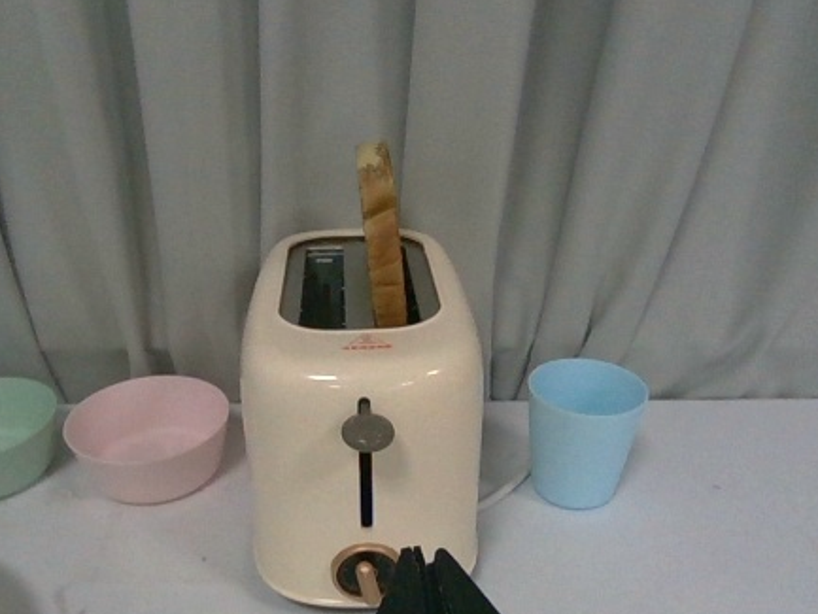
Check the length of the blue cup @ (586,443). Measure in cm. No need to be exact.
10 cm
